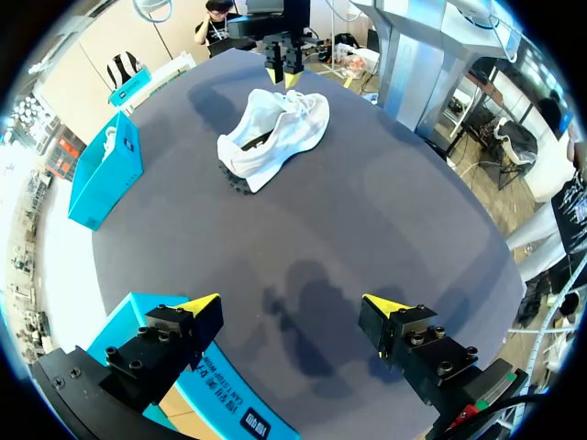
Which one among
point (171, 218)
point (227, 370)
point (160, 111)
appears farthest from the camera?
point (160, 111)

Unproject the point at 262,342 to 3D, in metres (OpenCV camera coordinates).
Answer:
(-0.049, 0.198, 0.280)

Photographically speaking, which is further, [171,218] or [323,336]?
[171,218]

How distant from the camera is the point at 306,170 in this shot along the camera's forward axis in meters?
0.377

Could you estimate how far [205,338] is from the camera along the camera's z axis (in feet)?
0.265

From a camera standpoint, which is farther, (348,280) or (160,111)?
(160,111)

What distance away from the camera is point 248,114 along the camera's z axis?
12.59 inches

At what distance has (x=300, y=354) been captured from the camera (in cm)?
26.7

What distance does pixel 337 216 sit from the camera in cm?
33.9

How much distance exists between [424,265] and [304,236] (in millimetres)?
230

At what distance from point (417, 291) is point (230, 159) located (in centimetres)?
39.4

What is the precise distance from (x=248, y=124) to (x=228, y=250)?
9.58 inches

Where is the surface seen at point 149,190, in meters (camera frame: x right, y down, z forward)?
(-0.387, -0.094, 0.420)

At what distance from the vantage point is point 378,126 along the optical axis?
401 mm

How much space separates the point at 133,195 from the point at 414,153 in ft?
2.490

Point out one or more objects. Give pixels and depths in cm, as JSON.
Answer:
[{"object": "shoe", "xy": [271, 136], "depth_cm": 30.2}]

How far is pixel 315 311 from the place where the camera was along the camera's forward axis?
11.42 inches

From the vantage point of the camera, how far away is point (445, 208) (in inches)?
12.51
